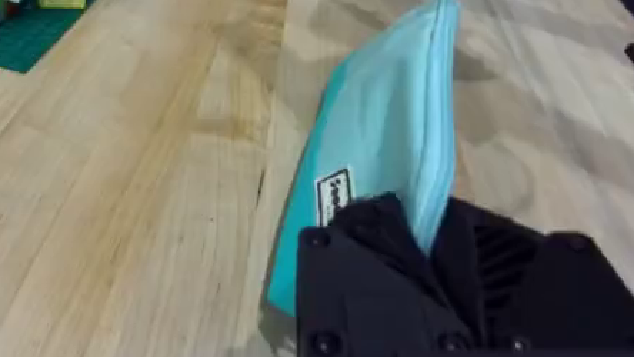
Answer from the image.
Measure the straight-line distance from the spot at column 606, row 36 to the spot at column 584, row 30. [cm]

about 2.9 cm

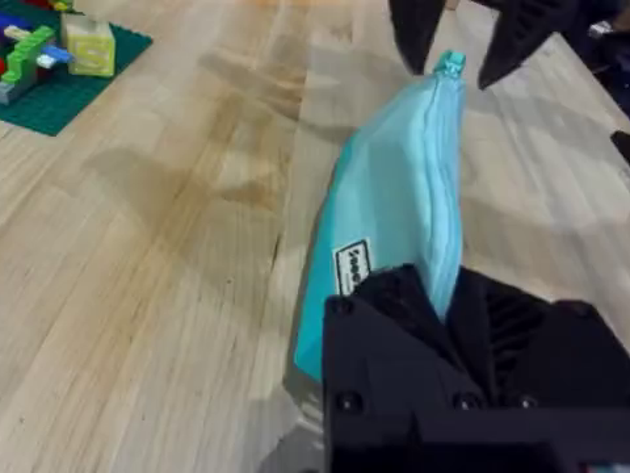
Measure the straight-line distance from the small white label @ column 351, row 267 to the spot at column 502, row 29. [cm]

about 18.8 cm

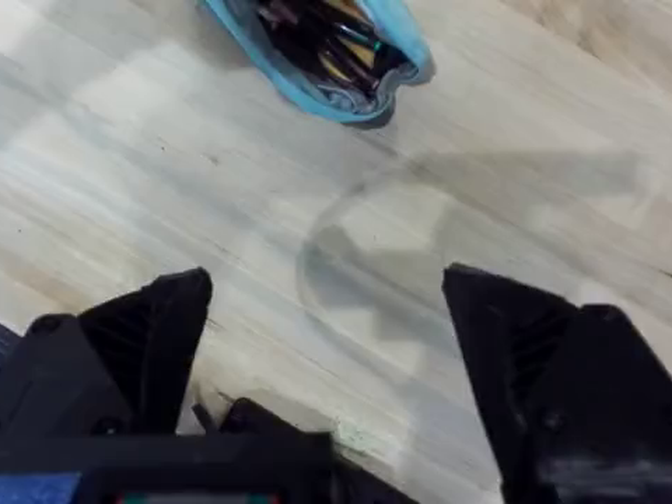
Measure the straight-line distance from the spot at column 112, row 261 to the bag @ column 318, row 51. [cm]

about 25.2 cm

